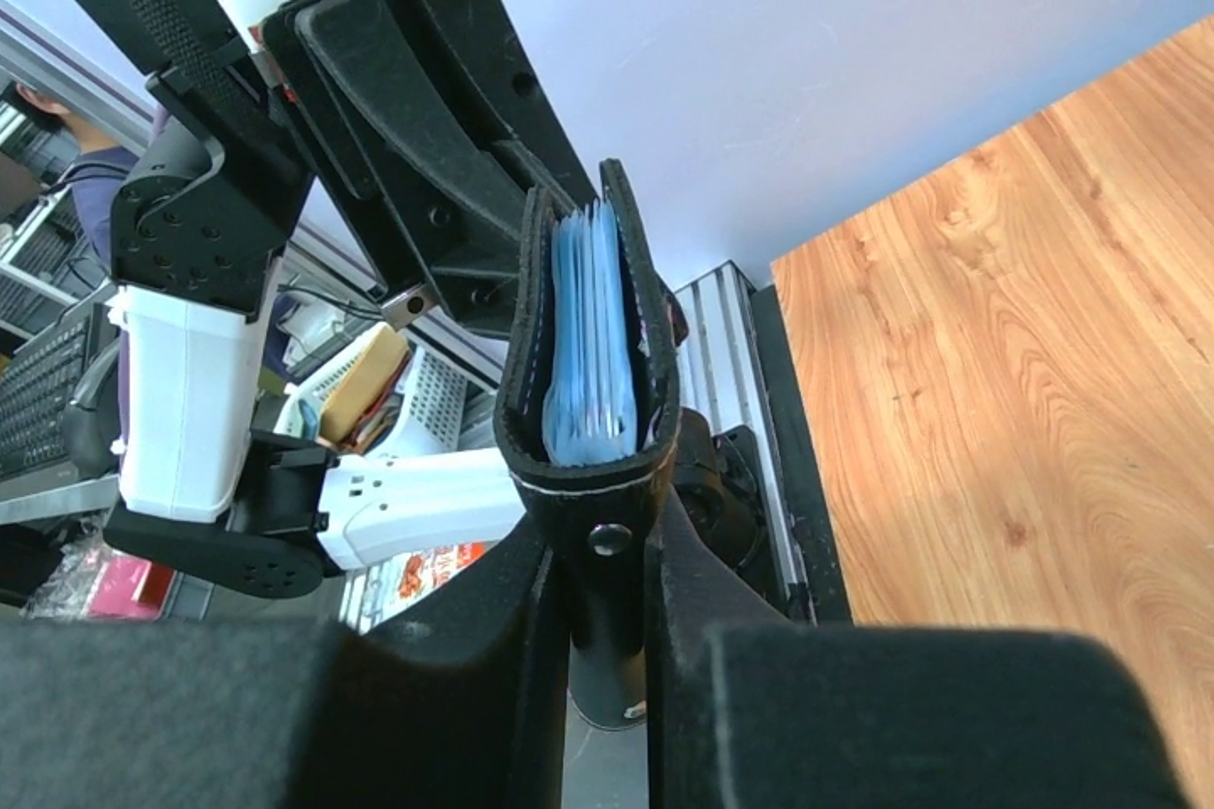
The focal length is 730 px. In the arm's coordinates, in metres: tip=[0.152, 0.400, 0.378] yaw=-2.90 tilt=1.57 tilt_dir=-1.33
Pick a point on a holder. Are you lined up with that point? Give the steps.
Holder: at (528, 337)
Going straight down, the gripper lands at: (1022, 804)
Error right in the picture ≈ 0.019 m (as if seen from straight overhead; perspective puts the point's pixel left of the landing spot)
Error up in the picture ≈ -0.006 m (as if seen from straight overhead; perspective puts the point's pixel above the landing spot)
Picture right, in the arm's axes = (cos(yaw), sin(yaw)) = (cos(-2.90), sin(-2.90)) = (-0.971, -0.239)
Picture up, in the arm's axes = (-sin(yaw), cos(yaw)) = (0.239, -0.971)
Move = error right * picture right + error up * picture up = 0.019 * (-0.971, -0.239) + (-0.006) * (0.239, -0.971) = (-0.020, 0.001) m
Target = tip + move = (0.152, 0.400) + (-0.020, 0.001) = (0.132, 0.401) m
Distance to move = sqrt((-0.020)^2 + 0.001^2) = 0.02002 m
Lined up (within 0.02 m)? 0.02002 >= 0.02, so no
